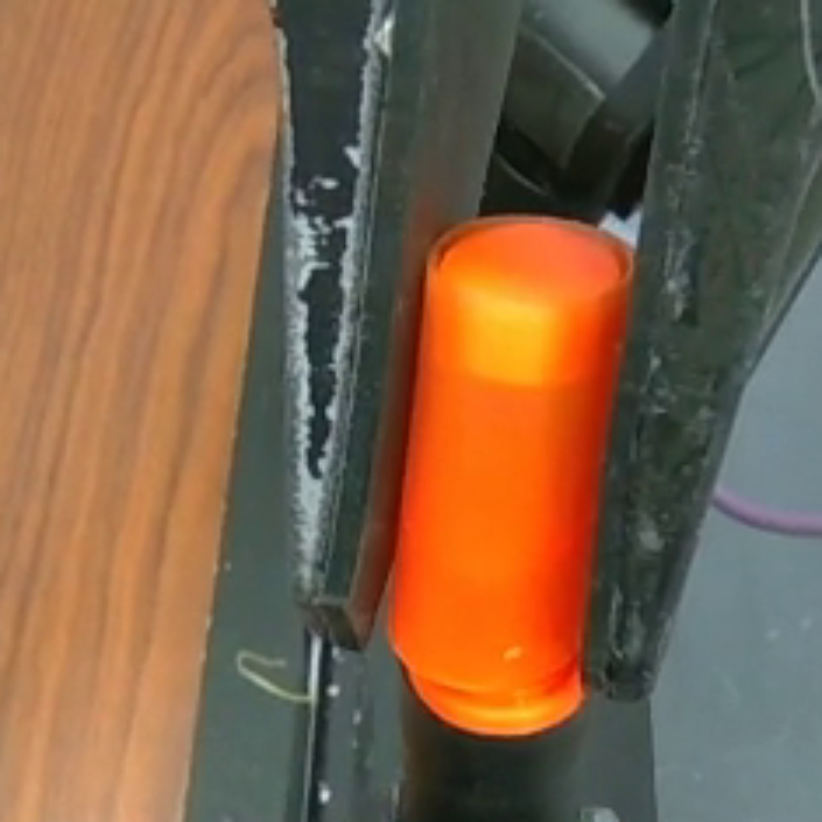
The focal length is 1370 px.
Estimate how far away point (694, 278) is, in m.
0.087
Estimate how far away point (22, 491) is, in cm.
39.6
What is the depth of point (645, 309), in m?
0.088
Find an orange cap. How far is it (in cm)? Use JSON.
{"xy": [522, 327], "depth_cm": 9.1}
